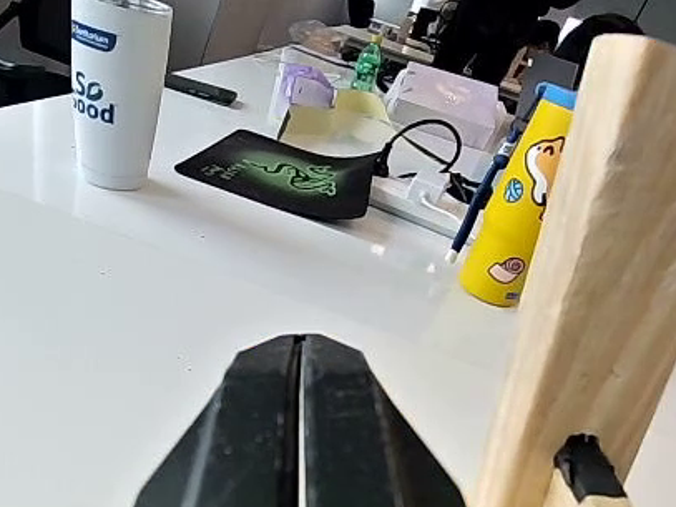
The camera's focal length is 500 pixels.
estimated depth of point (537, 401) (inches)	4.3
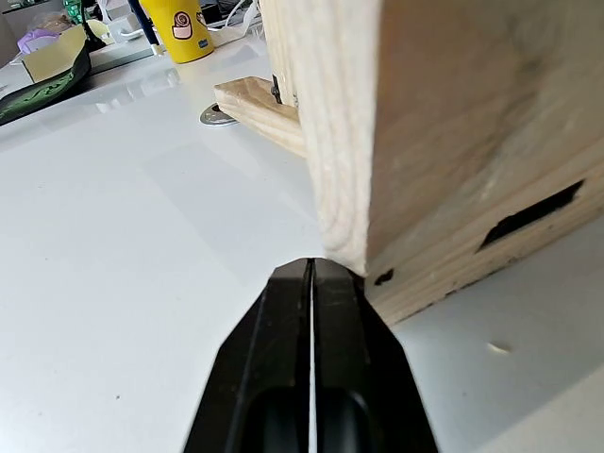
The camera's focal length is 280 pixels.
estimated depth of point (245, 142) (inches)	8.3
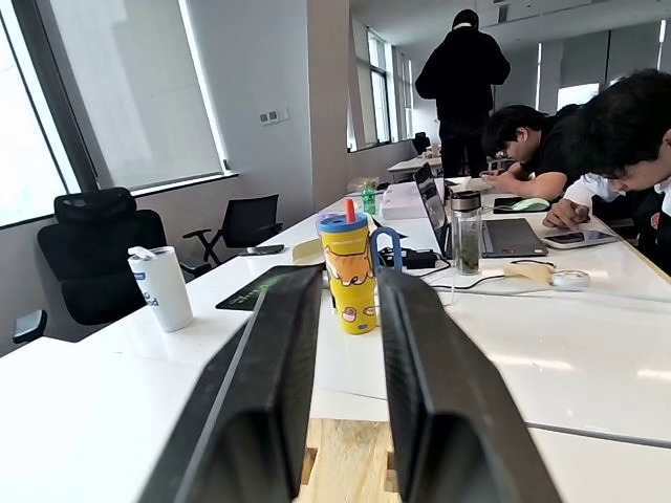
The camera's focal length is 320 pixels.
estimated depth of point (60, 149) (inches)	63.3
